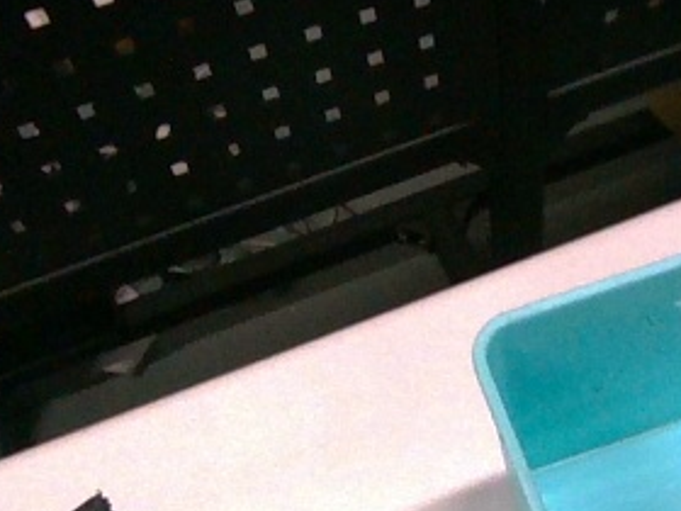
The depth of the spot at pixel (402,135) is 71.2 cm.
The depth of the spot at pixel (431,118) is 71.0 cm.
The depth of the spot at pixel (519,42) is 68.0 cm.
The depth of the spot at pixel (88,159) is 63.6 cm.
